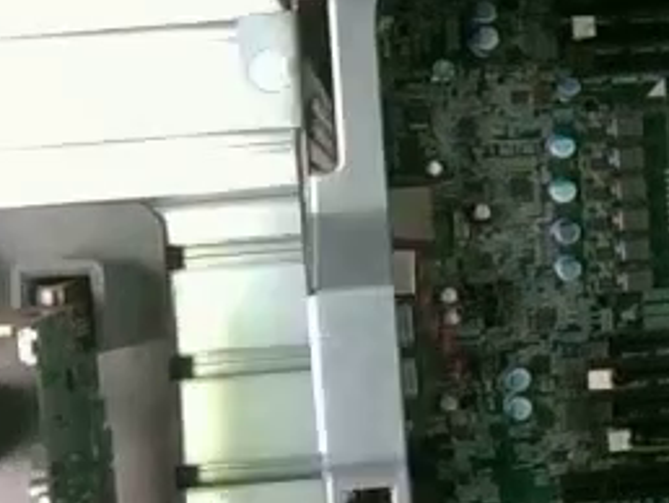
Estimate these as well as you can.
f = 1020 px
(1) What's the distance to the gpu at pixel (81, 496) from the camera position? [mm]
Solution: Its depth is about 314 mm.
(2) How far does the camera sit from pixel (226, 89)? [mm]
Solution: Pixel (226, 89) sits about 372 mm away.
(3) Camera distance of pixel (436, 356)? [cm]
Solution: Estimated at 34.7 cm.
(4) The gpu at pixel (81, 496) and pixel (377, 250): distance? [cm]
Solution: Estimated: 15.5 cm.
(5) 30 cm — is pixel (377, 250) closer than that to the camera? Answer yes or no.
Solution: yes
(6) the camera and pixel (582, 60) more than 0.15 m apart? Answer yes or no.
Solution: yes
